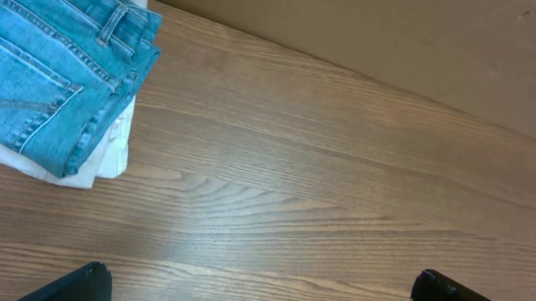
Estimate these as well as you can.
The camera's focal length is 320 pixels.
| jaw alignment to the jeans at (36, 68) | Left: 244 mm; up: 19 mm. |
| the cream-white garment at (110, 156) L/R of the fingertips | Left. |
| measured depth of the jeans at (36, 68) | 339 mm. |
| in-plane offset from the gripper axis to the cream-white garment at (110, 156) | Left: 196 mm; down: 94 mm. |
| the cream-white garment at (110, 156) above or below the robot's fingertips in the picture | Above. |
